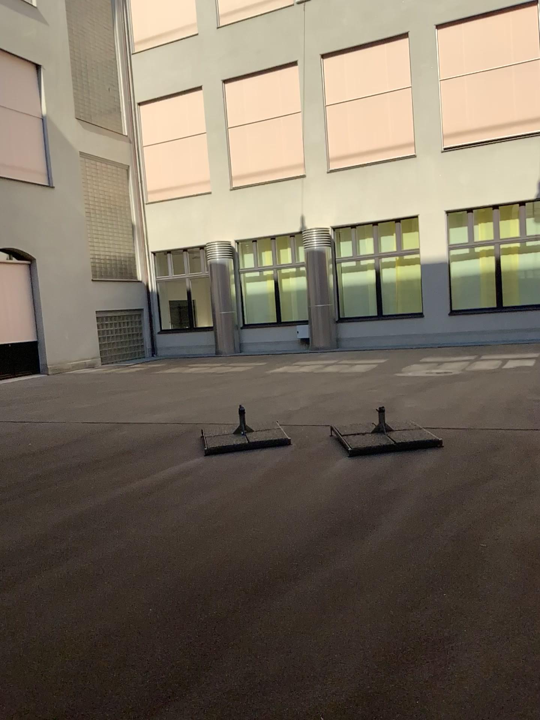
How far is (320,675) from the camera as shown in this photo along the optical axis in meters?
2.37

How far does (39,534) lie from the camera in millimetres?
4125

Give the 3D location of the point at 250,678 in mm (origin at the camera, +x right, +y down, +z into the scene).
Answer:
(-83, 1276, 2398)

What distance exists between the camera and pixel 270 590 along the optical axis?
309 centimetres

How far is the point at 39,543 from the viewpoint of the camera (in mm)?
3982

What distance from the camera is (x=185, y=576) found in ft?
10.9

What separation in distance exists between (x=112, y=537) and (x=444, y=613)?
2218 mm

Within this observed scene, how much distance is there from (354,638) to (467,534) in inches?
49.0

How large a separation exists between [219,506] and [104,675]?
1.91 meters

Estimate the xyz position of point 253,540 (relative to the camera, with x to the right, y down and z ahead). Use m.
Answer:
(-0.11, 1.14, 3.75)

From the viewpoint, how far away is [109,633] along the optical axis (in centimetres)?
282

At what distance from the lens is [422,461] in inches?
195

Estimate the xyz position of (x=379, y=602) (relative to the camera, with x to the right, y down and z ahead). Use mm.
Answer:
(520, 1168, 2879)

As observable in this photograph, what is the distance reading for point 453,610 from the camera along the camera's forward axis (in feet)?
9.00

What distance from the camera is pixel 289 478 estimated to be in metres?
4.85
